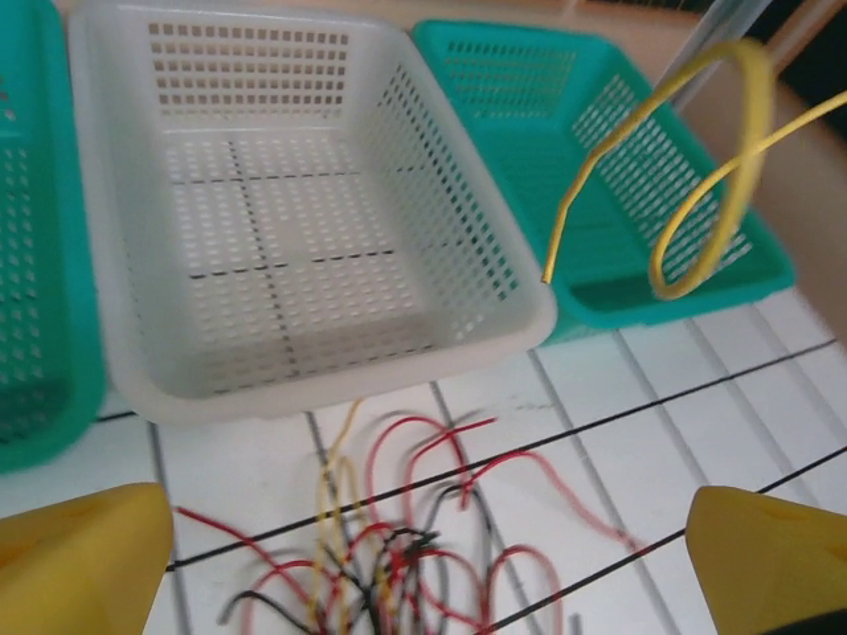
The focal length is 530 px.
whats the distance to the white basket at column 310, row 245 from the gripper fingers
Give it in mm. A rough figure will do. Number only. 376
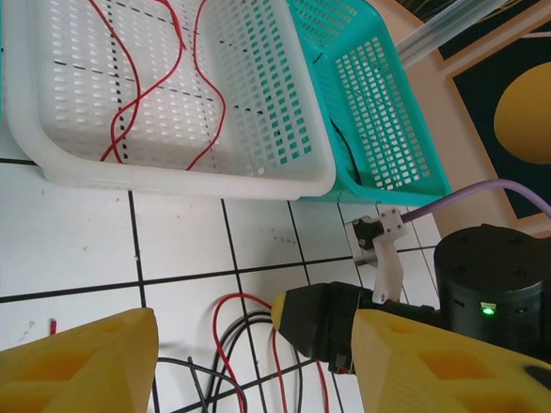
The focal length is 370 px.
whats the distance to the white basket at column 69, row 76 from the gripper fingers
Give it in mm. A rough figure will do. Number only. 309
